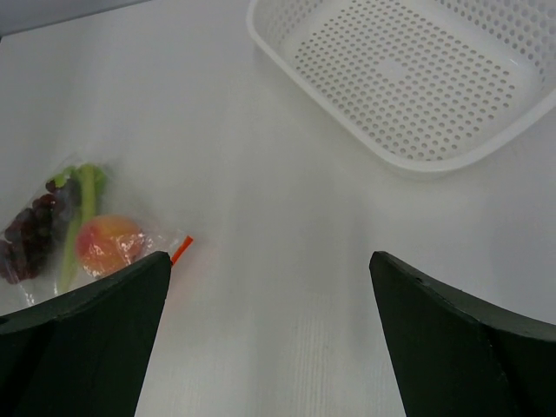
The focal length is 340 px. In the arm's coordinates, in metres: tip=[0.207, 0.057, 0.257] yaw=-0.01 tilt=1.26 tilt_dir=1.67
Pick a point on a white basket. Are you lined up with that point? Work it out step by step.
White basket: pixel (435, 82)
Spot straight below the gripper: (341, 307)
Gap right in the picture ≈ 0.132 m
Gap up in the picture ≈ 0.261 m
Picture right, in the arm's axes = (cos(yaw), sin(yaw)) = (cos(-0.01), sin(-0.01)) = (1.000, -0.010)
Picture up, in the arm's axes = (-sin(yaw), cos(yaw)) = (0.010, 1.000)
Move = gap right × picture right + gap up × picture up = 0.132 × (1.000, -0.010) + 0.261 × (0.010, 1.000) = (0.135, 0.260) m
New position = tip + move = (0.207, 0.057) + (0.135, 0.260) = (0.342, 0.317) m
Length of the move = √(0.135² + 0.260²) = 0.293 m
Lined up (within 0.02 m)? 0.293 ≥ 0.02, so no
